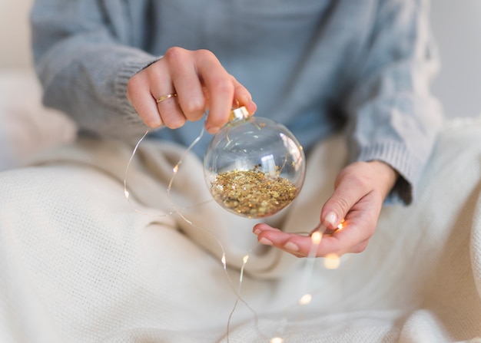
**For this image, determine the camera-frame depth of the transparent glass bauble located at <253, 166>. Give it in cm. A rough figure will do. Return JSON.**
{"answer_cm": 54}

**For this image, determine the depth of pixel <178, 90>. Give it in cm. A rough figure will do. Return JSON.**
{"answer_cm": 54}

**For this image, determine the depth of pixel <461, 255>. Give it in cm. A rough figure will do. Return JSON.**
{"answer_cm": 62}

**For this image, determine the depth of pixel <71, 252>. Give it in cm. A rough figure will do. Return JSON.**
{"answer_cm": 57}

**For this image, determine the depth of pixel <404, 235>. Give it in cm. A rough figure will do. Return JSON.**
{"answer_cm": 66}

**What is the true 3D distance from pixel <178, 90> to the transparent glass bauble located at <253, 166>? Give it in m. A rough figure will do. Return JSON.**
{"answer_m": 0.08}

